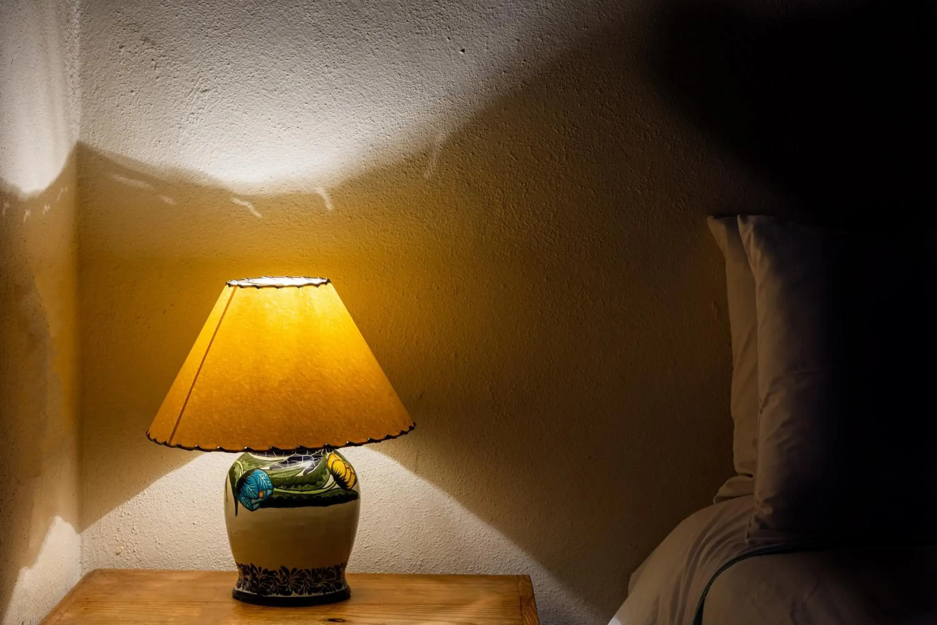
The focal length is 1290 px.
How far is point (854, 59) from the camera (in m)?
1.990
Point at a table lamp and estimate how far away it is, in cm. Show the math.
Location: (284, 429)
Edge pixels: (270, 277), (298, 603)
Apparent size = √((298 − 270)² + (603 − 277)²) = 327 px
Real size ≈ 44.9 cm
Distance = focal length × real size ÷ apparent size = 1290 × 44.9 ÷ 327 = 177.1 cm
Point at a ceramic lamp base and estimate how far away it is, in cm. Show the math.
Location: (290, 526)
Edge pixels: (289, 604), (294, 452)
Apparent size = √((294 − 289)² + (604 − 452)²) = 152 px
Real size ≈ 21.1 cm
Distance = focal length × real size ÷ apparent size = 1290 × 21.1 ÷ 152 = 179.1 cm
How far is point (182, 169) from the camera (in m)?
2.009
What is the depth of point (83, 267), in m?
2.014
